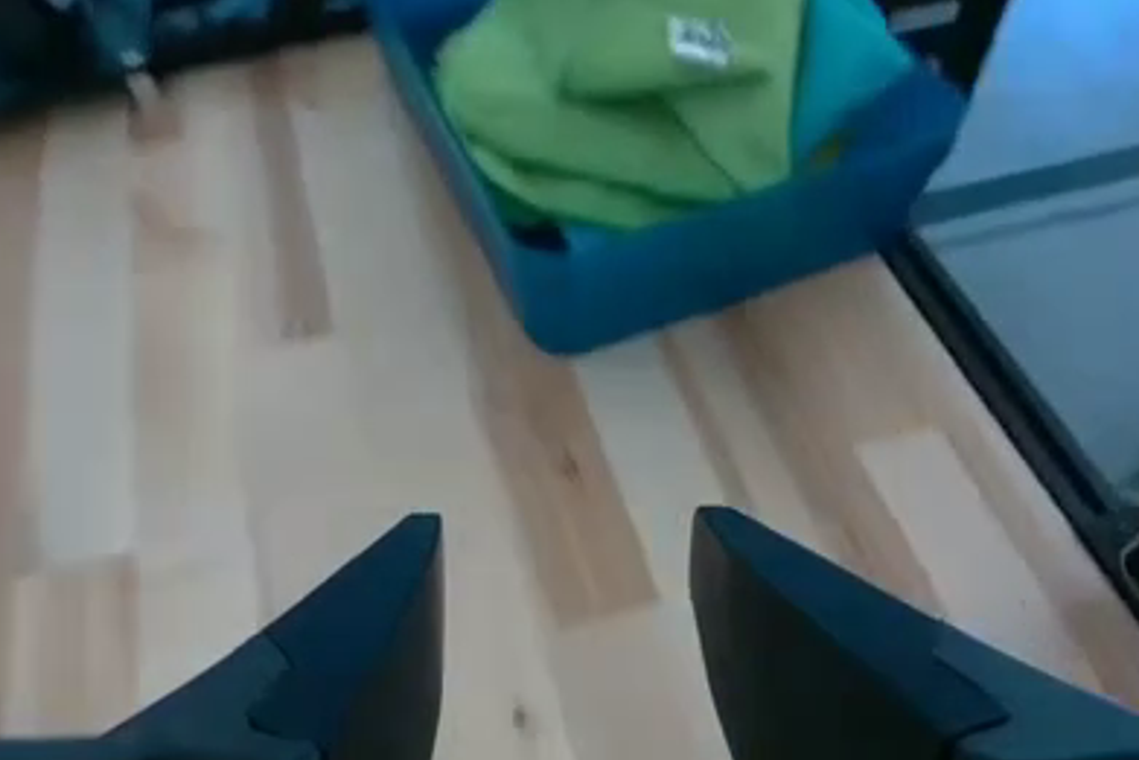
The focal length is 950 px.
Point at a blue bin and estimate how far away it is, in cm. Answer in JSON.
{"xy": [758, 248], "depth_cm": 36.3}
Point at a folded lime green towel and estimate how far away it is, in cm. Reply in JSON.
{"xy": [642, 16], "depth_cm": 35.9}
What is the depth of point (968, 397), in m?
0.35
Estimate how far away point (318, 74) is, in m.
0.51
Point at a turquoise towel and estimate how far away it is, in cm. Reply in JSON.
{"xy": [860, 56], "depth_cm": 36.9}
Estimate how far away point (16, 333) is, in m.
0.42
